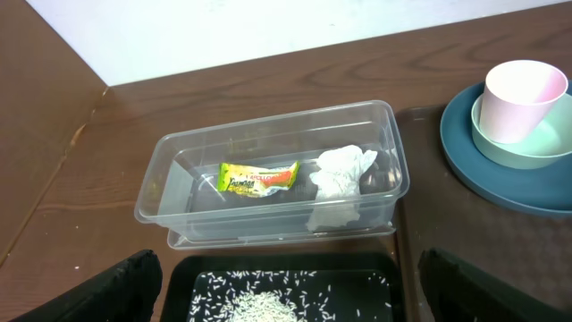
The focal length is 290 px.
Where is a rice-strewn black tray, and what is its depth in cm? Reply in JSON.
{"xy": [356, 278], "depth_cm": 33.9}
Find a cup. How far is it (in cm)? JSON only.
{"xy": [525, 83], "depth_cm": 33.7}
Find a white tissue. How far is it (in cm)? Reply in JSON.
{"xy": [344, 162], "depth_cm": 39.5}
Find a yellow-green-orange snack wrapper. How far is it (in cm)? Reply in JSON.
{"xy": [253, 182], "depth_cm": 42.6}
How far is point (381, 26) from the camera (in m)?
0.57
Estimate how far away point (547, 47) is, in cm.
46.2
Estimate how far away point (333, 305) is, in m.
0.33
